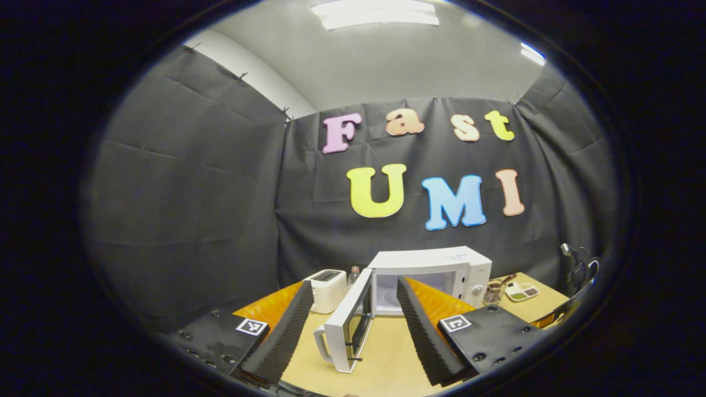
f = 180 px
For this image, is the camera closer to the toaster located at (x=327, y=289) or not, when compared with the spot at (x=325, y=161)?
Yes.
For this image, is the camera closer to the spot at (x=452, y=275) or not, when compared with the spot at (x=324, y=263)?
Yes.
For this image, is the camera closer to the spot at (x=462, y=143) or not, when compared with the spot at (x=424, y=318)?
No.
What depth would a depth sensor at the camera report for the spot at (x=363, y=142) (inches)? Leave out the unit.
43.0
